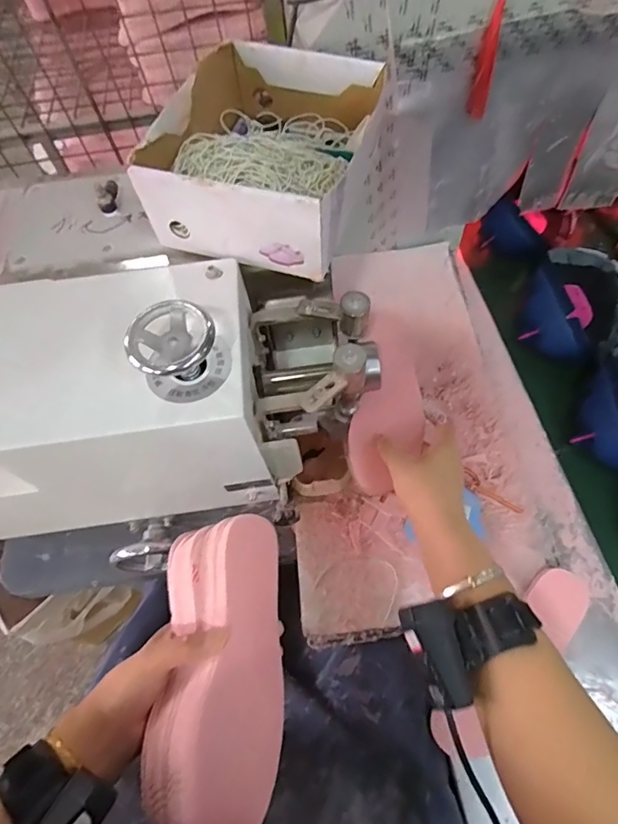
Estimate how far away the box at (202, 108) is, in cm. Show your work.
Endpoints: (150, 127), (368, 177)
Real size: about 22.4 cm
Apparent size = sqrt((368 - 150)^2 + (177 - 127)^2) = 224 px
Focal length: about 480 px
Distance from the camera = focal length * real size / apparent size = 480 * 22.4 / 224 = 48.0 cm
